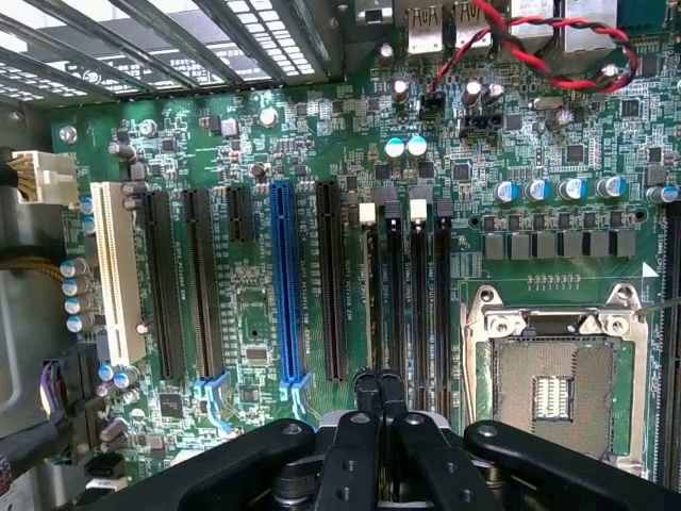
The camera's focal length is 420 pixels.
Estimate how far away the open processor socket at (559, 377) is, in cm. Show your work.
True span ≈ 7.6 cm
Endpoints: (464, 377), (646, 377)
Span in pixels = 646 - 464 = 182 px
Depth = focal length × true span / span in pixels = 420 × 7.6 / 182 = 17.5 cm
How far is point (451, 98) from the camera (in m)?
0.18
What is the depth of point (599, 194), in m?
0.17
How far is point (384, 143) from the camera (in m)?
0.18
